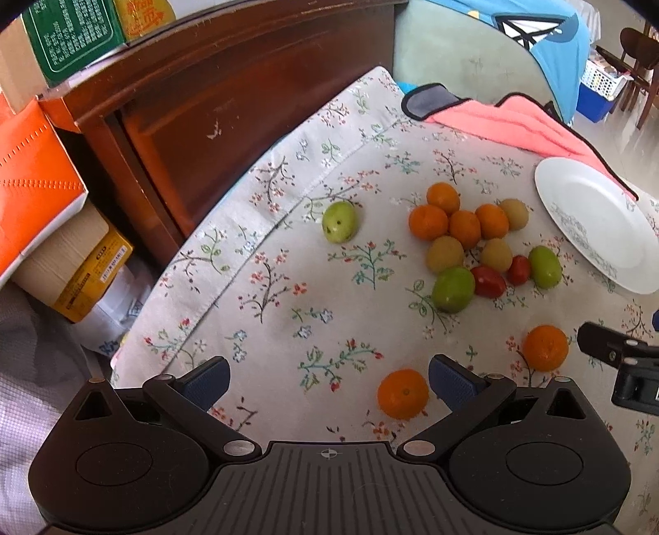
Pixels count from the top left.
### Where along the depth axis is point (439, 359), counting from the camera? (in centimeters)
12.8 centimeters

### How far do you reckon point (136, 349) is from point (436, 40)? (in centimeters)
56.4 centimeters

### how far between point (510, 312) and point (439, 359)
(in centimeters)
11.5 centimeters

### Say the depth of point (405, 156). (in centimeters)
30.3 centimeters

### dist point (453, 226) to point (405, 156)? (in centimeters)
12.4 centimeters

### Compute the depth of point (510, 312) in camera coordinates. (in centimeters)
20.3 centimeters

